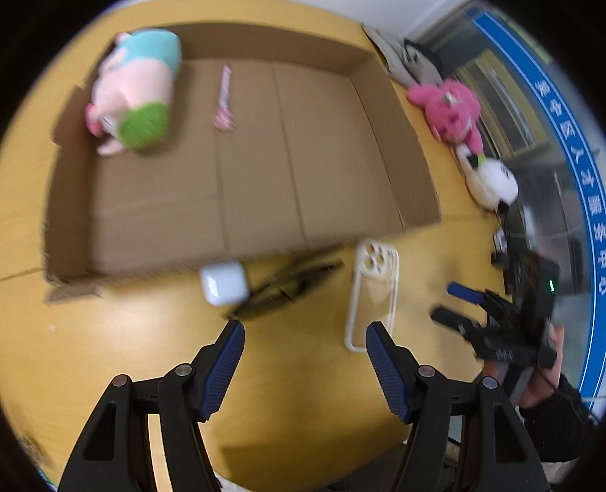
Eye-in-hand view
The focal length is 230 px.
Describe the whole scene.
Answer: An open cardboard box sits on a yellowish wooden table, with a plush toy and a slim pink item inside it. A small white case, a pair of dark glasses and a clear phone case lie in front of the box, and more plush toys are off to the right. Black gripper fingers reach in from the bottom, and a person's hand holds another black device at the right.
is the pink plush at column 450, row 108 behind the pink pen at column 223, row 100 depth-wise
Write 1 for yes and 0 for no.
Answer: 1
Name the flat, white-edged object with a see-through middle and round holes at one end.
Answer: It looks like a clear phone case with a white frame.
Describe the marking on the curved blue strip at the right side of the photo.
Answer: It has white Chinese characters printed along it.
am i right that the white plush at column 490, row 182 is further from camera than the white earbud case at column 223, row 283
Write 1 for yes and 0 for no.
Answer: 1
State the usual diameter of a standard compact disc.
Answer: A standard compact disc is 12 centimetres across.
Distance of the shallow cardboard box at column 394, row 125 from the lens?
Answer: 31.3 cm.
